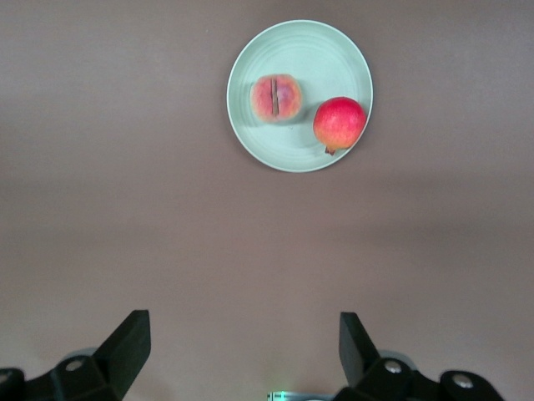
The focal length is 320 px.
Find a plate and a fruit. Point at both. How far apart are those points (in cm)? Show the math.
Plate: at (310, 50), depth ~ 50.0 cm
Fruit: at (340, 120), depth ~ 46.1 cm
Offset across the image ~ 12.5 cm
Depth offset = 50.0 - 46.1 = 3.9 cm
Distance = sqrt(offset across the image**2 + depth offset**2) = sqrt(12.5**2 + 3.9**2) = 13.1 cm
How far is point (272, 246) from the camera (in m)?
0.59
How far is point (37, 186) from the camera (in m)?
0.59
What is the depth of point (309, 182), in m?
0.55
